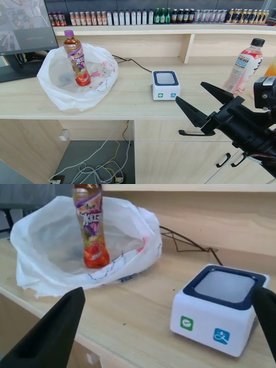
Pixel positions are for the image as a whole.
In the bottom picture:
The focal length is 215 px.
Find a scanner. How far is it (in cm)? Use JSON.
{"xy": [217, 319], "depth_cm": 26.3}
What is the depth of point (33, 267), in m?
0.44
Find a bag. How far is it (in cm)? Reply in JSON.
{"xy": [43, 269], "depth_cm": 43.5}
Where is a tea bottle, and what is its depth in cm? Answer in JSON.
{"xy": [92, 230], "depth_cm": 50.0}
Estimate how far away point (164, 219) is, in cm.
72.7
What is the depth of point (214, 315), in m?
0.26
